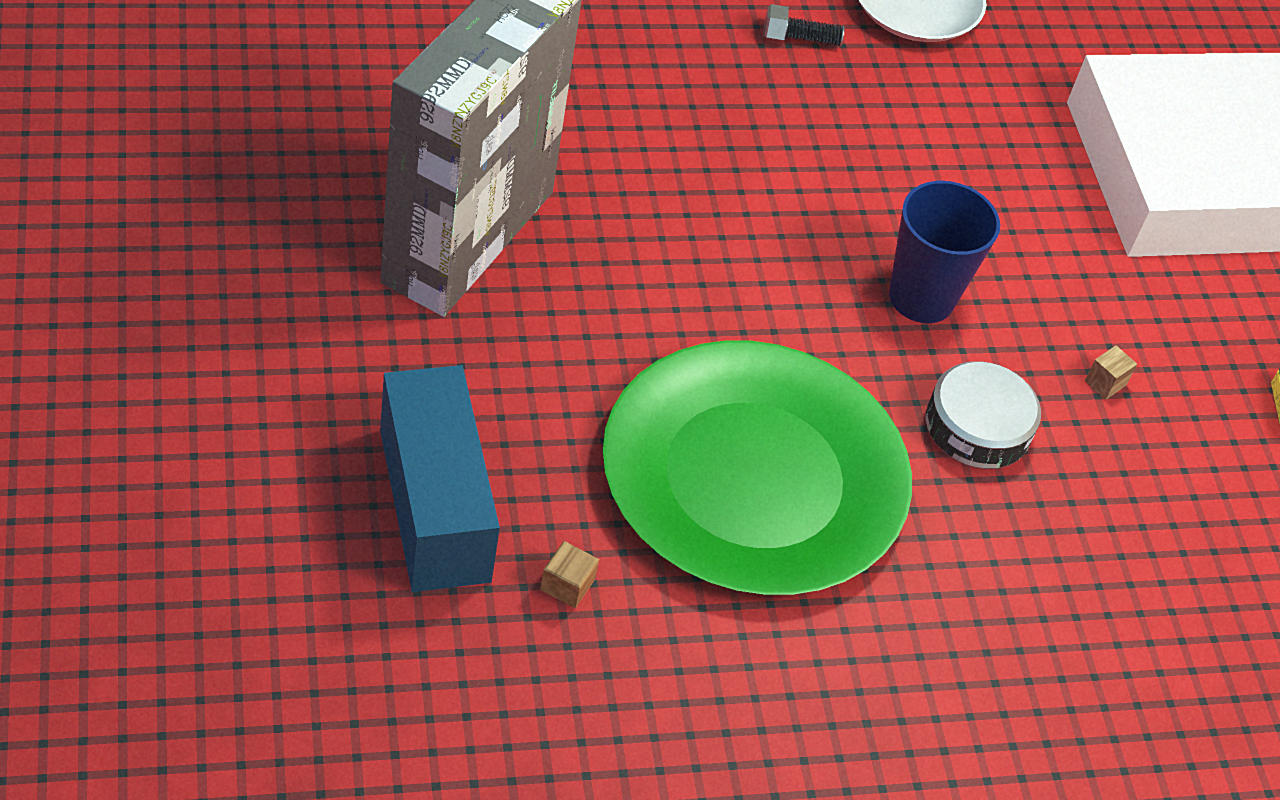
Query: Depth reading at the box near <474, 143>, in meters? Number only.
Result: 1.53
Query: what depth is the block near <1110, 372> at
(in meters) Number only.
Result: 1.68
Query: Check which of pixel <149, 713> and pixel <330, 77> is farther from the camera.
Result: pixel <330, 77>
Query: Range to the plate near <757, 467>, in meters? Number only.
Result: 1.61
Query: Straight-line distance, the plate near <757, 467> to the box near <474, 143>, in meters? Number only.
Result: 0.32
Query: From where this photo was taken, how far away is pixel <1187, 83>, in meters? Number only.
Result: 1.86
